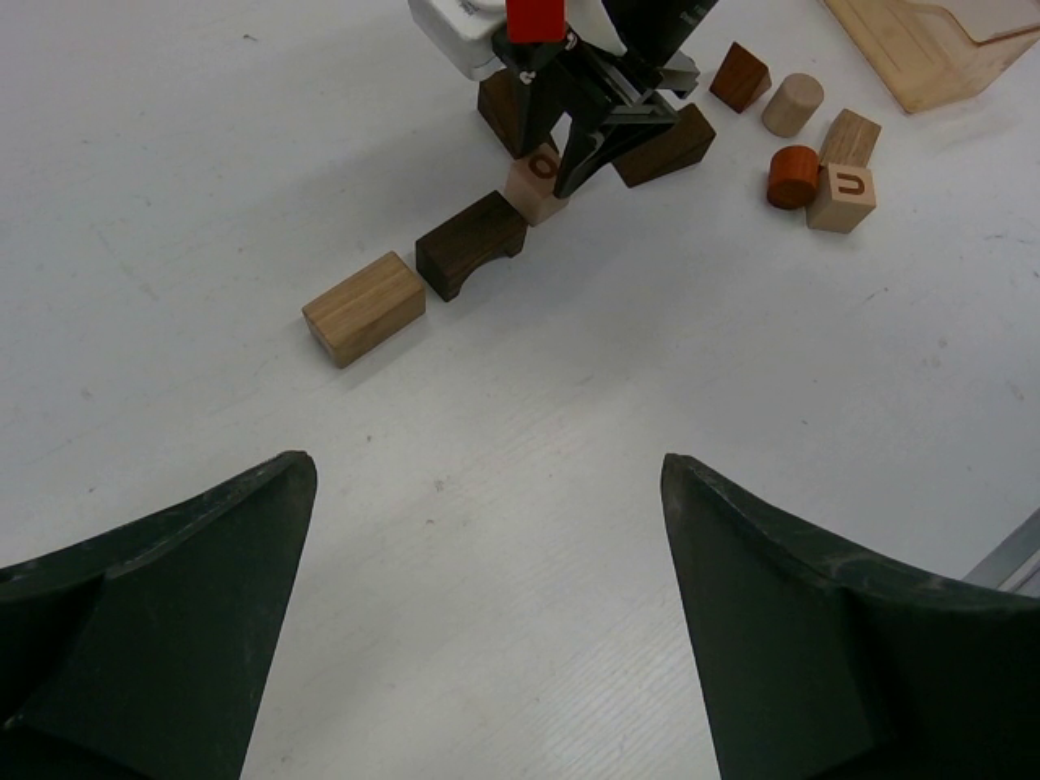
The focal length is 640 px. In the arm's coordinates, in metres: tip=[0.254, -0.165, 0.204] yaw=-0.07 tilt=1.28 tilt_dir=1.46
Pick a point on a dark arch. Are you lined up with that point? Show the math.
Dark arch: pixel (473, 244)
Spot straight below the gripper: (451, 571)
Error right in the image ≈ 0.003 m
Error up in the image ≈ 0.173 m
Image right, in the arm's axes = (cos(yaw), sin(yaw)) = (cos(-0.07), sin(-0.07)) = (0.998, -0.070)
Image up, in the arm's axes = (-sin(yaw), cos(yaw)) = (0.070, 0.998)
Move = error right * image right + error up * image up = 0.003 * (0.998, -0.070) + 0.173 * (0.070, 0.998) = (0.015, 0.172) m
Goal = tip + move = (0.254, -0.165) + (0.015, 0.172) = (0.269, 0.007) m
Distance to move = sqrt(0.015^2 + 0.172^2) = 0.173 m
Lined up (within 0.02 m)? 0.173 >= 0.02, so no
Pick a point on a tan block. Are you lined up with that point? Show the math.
Tan block: pixel (366, 307)
Spot straight below the gripper: (451, 571)
Error right in the image ≈ -0.051 m
Error up in the image ≈ 0.129 m
Image right, in the arm's axes = (cos(yaw), sin(yaw)) = (cos(-0.07), sin(-0.07)) = (0.998, -0.070)
Image up, in the arm's axes = (-sin(yaw), cos(yaw)) = (0.070, 0.998)
Move = error right * image right + error up * image up = -0.051 * (0.998, -0.070) + 0.129 * (0.070, 0.998) = (-0.042, 0.132) m
Goal = tip + move = (0.254, -0.165) + (-0.042, 0.132) = (0.212, -0.033) m
Distance to move = sqrt((-0.042)^2 + 0.132^2) = 0.139 m
Lined up (within 0.02 m)? 0.139 >= 0.02, so no
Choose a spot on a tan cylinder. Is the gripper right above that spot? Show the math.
Tan cylinder: pixel (795, 101)
Spot straight below the gripper: (451, 571)
Error right in the image ≈ 0.215 m
Error up in the image ≈ 0.305 m
Image right, in the arm's axes = (cos(yaw), sin(yaw)) = (cos(-0.07), sin(-0.07)) = (0.998, -0.070)
Image up, in the arm's axes = (-sin(yaw), cos(yaw)) = (0.070, 0.998)
Move = error right * image right + error up * image up = 0.215 * (0.998, -0.070) + 0.305 * (0.070, 0.998) = (0.236, 0.289) m
Goal = tip + move = (0.254, -0.165) + (0.236, 0.289) = (0.490, 0.124) m
Distance to move = sqrt(0.236^2 + 0.289^2) = 0.373 m
Lined up (within 0.02 m)? 0.373 >= 0.02, so no
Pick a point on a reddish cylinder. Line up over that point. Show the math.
Reddish cylinder: pixel (795, 177)
Spot straight below the gripper: (451, 571)
Error right in the image ≈ 0.205 m
Error up in the image ≈ 0.241 m
Image right, in the arm's axes = (cos(yaw), sin(yaw)) = (cos(-0.07), sin(-0.07)) = (0.998, -0.070)
Image up, in the arm's axes = (-sin(yaw), cos(yaw)) = (0.070, 0.998)
Move = error right * image right + error up * image up = 0.205 * (0.998, -0.070) + 0.241 * (0.070, 0.998) = (0.221, 0.226) m
Goal = tip + move = (0.254, -0.165) + (0.221, 0.226) = (0.475, 0.061) m
Distance to move = sqrt(0.221^2 + 0.226^2) = 0.316 m
Lined up before moving (within 0.02 m)? 0.316 >= 0.02, so no
